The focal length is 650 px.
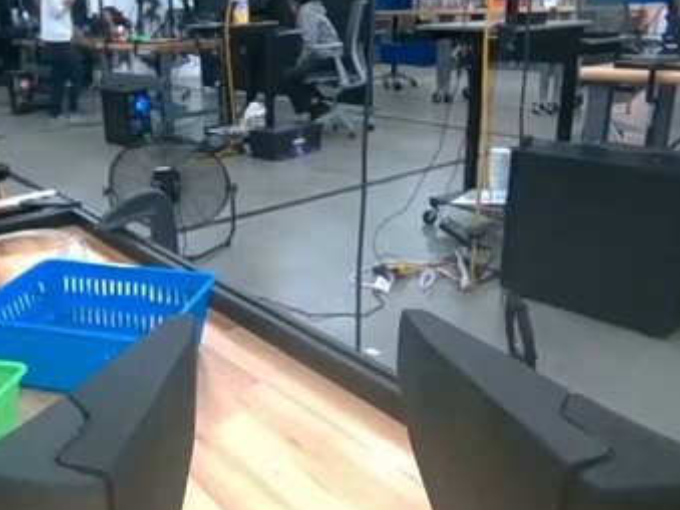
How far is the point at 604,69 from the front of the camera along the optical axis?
2.543 metres

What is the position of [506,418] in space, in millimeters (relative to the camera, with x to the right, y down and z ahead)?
(18, 18, 76)

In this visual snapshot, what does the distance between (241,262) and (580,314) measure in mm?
1374

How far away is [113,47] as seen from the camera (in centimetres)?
469.1

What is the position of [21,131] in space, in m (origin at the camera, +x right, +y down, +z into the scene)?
(-2.547, -0.987, 4.837)

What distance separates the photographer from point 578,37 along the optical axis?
2.800m

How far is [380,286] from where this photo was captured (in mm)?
2691

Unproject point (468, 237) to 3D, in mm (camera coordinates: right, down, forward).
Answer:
(548, -79, 2962)

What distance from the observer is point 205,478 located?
362mm

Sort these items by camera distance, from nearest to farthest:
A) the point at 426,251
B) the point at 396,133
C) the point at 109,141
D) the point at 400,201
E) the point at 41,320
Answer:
the point at 41,320
the point at 426,251
the point at 400,201
the point at 109,141
the point at 396,133

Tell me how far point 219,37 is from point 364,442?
475.6cm

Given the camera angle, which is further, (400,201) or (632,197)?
(400,201)

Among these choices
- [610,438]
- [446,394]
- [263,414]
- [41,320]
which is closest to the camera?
[610,438]

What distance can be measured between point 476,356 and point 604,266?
7.874 ft

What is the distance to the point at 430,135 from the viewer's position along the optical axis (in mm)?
5306

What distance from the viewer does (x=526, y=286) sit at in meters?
2.532

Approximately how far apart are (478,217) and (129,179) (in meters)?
1.582

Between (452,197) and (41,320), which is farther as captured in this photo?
(452,197)

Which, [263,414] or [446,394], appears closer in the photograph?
[446,394]

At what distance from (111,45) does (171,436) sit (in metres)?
5.191

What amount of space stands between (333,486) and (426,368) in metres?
0.290

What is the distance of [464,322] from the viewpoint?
7.868 ft

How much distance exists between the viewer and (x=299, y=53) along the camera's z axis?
4.931m
